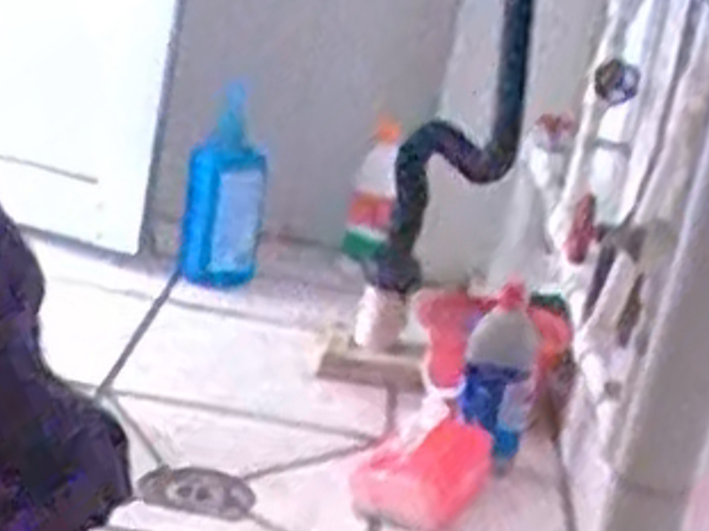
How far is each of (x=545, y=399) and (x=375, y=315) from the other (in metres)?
0.276

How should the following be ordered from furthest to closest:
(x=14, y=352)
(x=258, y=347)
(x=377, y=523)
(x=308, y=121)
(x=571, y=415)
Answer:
(x=308, y=121), (x=258, y=347), (x=571, y=415), (x=377, y=523), (x=14, y=352)

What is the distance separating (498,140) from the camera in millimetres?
1608

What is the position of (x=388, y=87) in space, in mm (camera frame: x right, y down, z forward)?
(45, -232, 1933)

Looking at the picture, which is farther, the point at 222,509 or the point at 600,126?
the point at 600,126

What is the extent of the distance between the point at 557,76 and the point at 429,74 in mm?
239

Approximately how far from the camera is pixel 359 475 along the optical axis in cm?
141.1

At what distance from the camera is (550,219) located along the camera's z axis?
166.6 centimetres

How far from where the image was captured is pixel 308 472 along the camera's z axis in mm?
1464

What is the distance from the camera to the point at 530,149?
1786 mm

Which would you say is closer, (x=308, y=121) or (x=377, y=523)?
(x=377, y=523)

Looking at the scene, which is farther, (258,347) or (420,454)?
(258,347)

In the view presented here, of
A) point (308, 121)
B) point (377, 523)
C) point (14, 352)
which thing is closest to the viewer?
point (14, 352)

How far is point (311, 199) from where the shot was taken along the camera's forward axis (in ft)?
6.956

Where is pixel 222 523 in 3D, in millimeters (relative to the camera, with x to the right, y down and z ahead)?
(-123, 240, 1374)

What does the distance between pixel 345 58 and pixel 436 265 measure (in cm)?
31.6

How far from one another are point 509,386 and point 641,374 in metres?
0.620

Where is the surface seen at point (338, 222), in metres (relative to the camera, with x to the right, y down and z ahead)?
(-0.023, -0.062, 2.119)

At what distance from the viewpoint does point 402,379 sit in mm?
1628

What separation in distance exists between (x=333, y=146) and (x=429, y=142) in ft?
1.092

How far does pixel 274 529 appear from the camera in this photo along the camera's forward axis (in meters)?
1.388

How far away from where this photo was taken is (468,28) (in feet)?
5.378

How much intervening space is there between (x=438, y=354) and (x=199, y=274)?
1.430 feet
